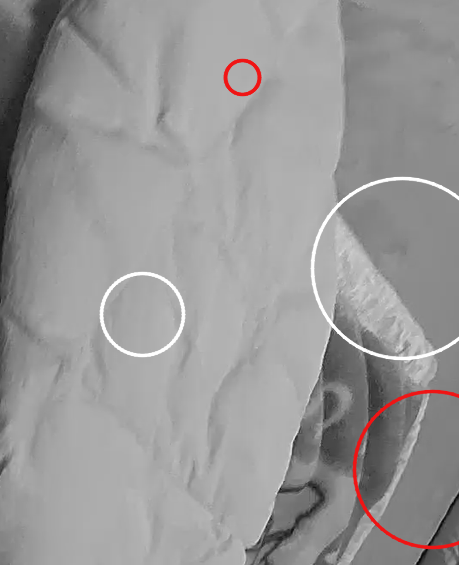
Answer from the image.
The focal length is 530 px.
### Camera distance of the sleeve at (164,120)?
0.166 meters

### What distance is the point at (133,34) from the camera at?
0.157 meters

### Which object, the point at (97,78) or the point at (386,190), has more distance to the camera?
The point at (386,190)

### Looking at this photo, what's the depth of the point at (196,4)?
0.169 meters

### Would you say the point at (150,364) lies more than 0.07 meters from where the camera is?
Yes

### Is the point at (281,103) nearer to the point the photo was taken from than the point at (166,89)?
No

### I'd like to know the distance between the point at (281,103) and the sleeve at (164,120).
0.068 meters

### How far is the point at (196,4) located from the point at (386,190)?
0.252 meters

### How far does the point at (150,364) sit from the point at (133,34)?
0.112 meters

